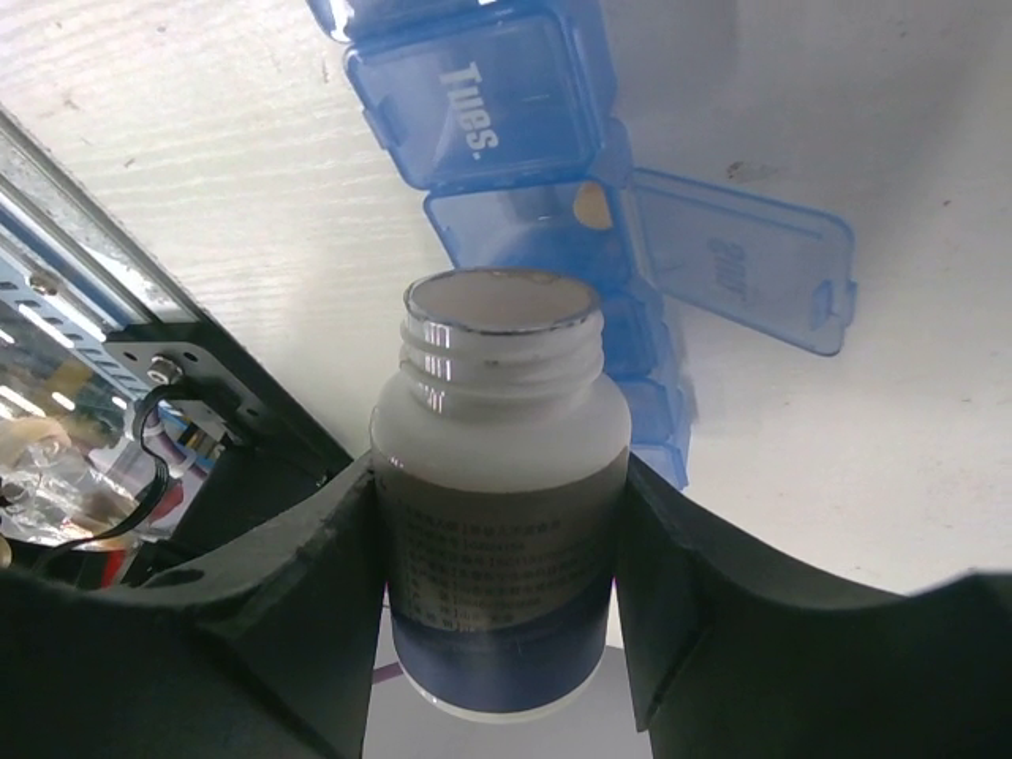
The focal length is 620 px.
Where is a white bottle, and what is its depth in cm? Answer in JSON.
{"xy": [500, 422], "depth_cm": 10.2}
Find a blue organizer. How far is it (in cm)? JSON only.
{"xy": [539, 101], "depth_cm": 9.7}
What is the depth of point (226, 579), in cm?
6.9
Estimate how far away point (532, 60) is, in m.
0.092
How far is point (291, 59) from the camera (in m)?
0.129
